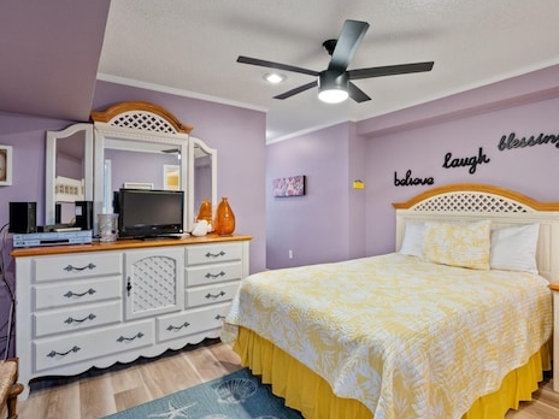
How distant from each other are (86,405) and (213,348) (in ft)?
3.28

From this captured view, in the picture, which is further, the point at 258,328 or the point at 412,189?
the point at 412,189

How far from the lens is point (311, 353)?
164 cm

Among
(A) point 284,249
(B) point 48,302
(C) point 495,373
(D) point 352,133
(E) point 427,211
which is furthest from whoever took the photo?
(A) point 284,249

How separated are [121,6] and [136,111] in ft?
4.05

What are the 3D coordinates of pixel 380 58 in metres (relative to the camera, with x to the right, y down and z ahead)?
(0.79, -1.17, 2.40)

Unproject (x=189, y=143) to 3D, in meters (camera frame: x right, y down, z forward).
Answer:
(-0.90, -0.67, 3.35)

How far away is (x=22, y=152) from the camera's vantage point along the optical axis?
2715mm

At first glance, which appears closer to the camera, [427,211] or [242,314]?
[242,314]

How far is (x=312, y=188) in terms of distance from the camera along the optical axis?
4.79 metres

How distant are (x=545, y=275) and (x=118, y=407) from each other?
3.35 m

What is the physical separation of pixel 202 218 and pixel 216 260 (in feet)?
1.88

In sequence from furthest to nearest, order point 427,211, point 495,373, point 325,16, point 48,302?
point 427,211, point 48,302, point 325,16, point 495,373

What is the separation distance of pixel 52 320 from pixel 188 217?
4.53ft

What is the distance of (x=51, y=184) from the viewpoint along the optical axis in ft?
9.13

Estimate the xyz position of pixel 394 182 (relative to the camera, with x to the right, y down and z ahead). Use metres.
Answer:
(1.48, -0.34, 3.91)

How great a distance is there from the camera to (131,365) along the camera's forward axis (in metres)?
2.63

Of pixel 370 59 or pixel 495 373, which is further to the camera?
pixel 370 59

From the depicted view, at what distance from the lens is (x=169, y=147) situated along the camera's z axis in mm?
3247

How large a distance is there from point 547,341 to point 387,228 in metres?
2.05

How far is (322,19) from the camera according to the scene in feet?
6.38

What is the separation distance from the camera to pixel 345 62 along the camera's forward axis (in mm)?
1907

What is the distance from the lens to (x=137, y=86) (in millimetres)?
3139
